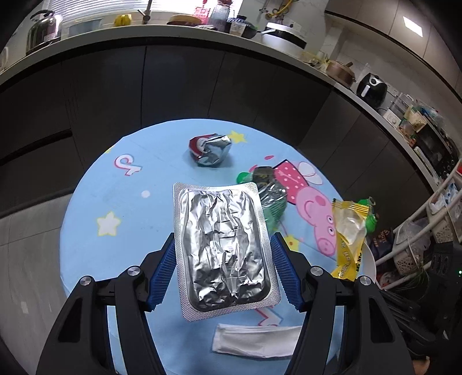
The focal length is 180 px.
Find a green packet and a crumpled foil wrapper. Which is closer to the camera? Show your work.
Green packet: at (271, 199), depth ≈ 25.1 cm
Crumpled foil wrapper: at (209, 151), depth ≈ 30.6 cm
Compare the depths: 25.1 < 30.6
Closer: green packet
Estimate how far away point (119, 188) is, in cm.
24.1
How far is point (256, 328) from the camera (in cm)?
16.3
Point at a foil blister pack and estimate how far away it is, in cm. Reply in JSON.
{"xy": [224, 248], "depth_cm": 11.2}
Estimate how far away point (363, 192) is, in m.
1.115
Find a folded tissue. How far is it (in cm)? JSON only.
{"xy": [254, 340], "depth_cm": 15.3}
